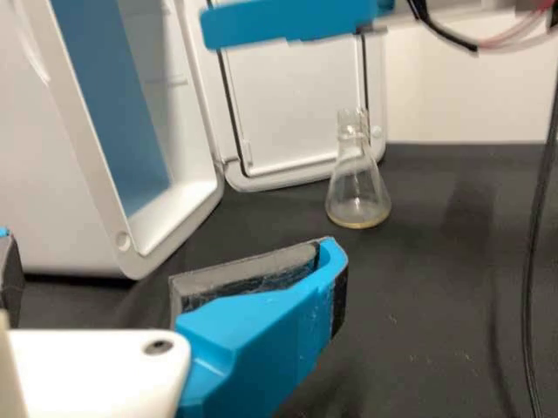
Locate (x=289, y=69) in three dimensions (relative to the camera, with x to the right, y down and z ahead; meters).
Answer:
(0.019, -0.204, 0.563)

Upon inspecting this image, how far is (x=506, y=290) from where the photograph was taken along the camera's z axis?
334 mm

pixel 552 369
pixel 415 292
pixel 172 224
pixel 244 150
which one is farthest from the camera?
pixel 244 150

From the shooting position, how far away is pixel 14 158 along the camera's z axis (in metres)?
0.368

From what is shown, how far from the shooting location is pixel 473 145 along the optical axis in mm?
655

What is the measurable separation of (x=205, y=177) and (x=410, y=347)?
39.9cm

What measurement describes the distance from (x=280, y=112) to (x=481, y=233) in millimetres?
319

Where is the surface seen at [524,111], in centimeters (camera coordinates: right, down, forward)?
(38.9, -15.5, 62.2)

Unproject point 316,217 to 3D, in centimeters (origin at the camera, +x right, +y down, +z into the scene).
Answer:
(5.3, 0.9, 51.0)

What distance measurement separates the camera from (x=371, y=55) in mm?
576

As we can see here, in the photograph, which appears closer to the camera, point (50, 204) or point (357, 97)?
point (50, 204)

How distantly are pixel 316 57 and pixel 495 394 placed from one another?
46.7cm

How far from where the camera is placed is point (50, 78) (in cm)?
32.5

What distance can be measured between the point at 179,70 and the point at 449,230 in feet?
1.317

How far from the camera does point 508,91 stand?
622 mm

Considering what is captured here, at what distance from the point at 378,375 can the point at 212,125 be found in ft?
1.367

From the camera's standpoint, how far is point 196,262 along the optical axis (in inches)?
17.74

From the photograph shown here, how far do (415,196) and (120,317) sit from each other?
1.258 feet

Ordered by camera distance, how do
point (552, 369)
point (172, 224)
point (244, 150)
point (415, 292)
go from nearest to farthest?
point (552, 369) < point (415, 292) < point (172, 224) < point (244, 150)

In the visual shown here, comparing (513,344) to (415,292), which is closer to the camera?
(513,344)

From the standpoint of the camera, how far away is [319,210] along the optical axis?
1.728 feet

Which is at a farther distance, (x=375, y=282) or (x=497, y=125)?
(x=497, y=125)

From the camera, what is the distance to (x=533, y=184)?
1.647 ft
